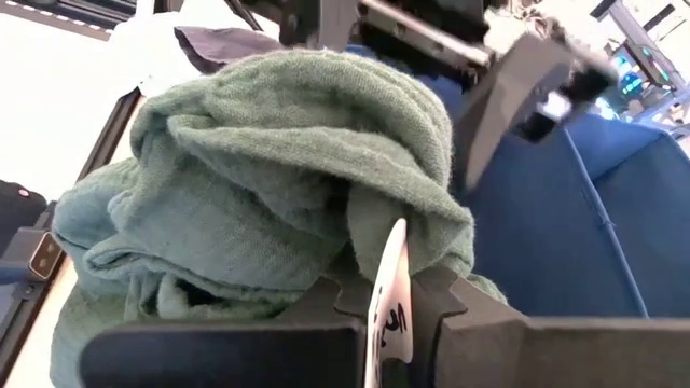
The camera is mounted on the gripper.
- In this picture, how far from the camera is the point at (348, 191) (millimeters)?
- 88 millimeters.
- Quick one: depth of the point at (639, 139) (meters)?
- 0.532 meters.
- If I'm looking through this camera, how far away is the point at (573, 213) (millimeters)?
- 352 millimeters.
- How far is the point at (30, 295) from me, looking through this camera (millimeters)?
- 384 millimeters.
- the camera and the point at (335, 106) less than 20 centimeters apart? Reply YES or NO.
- YES.
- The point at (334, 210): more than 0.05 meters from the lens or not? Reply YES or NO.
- YES.
